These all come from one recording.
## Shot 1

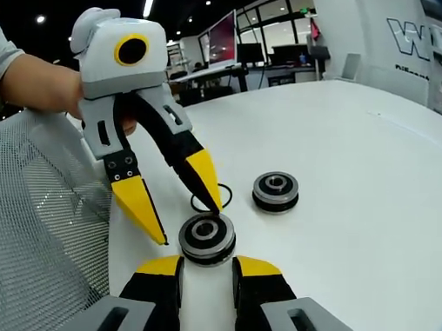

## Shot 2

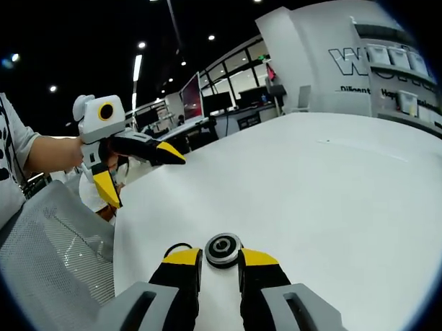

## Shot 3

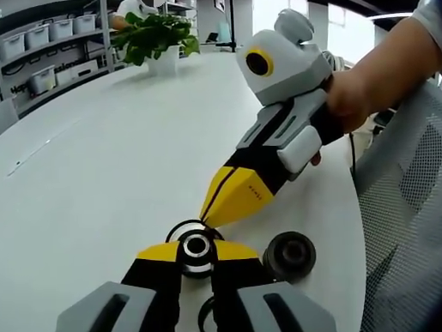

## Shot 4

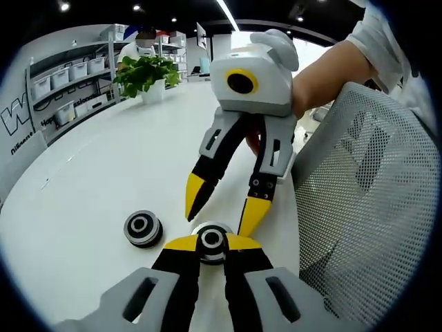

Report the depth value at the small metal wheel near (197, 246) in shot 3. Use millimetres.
126
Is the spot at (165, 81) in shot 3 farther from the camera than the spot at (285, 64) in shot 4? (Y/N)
Y
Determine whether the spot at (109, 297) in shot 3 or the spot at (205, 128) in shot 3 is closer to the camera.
spot at (109, 297) in shot 3
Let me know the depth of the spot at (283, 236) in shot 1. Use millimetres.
134
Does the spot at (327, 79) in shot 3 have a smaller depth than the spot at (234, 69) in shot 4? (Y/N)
N
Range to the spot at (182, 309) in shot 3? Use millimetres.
100
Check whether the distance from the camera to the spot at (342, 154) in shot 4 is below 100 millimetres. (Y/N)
N
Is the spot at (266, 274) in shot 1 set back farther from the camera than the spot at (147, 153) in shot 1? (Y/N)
N
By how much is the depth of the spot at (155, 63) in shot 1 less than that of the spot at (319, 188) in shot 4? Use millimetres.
47
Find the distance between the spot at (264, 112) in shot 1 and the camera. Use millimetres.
417
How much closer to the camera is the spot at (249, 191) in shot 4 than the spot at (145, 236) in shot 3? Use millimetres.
22
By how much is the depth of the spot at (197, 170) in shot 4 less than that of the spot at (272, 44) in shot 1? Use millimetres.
3142
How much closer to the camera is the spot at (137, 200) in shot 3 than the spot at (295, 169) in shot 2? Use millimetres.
115
